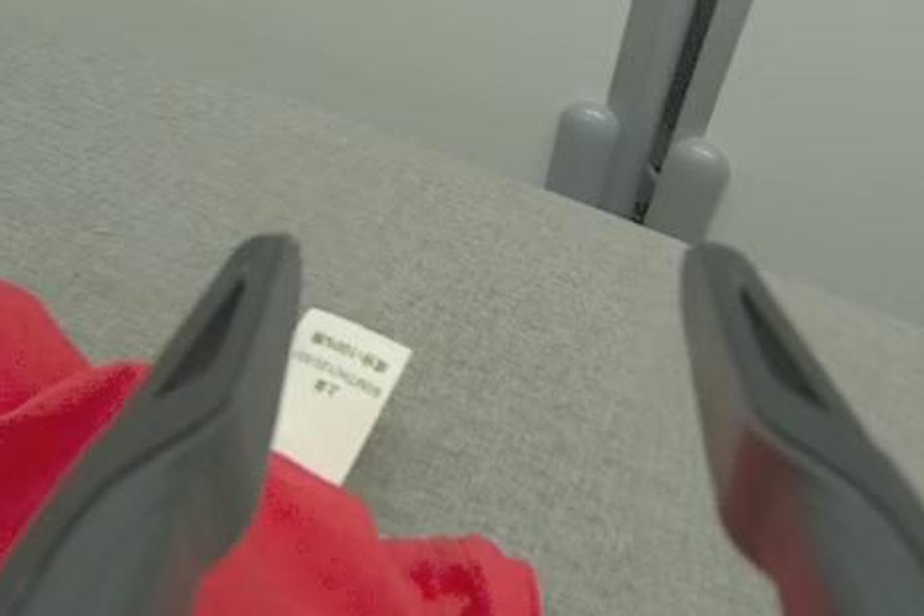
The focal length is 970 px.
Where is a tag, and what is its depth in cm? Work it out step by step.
Pixel: (341, 393)
Endpoints: (293, 462), (362, 325)
Span in the image = sqrt((362 - 293)^2 + (462 - 325)^2) = 153 px
Real span: about 3.1 cm
Depth = focal length * real span / span in the image = 970 * 3.1 / 153 = 19.7 cm
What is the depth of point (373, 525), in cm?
20.7
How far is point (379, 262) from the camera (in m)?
0.281
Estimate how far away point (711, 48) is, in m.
0.553
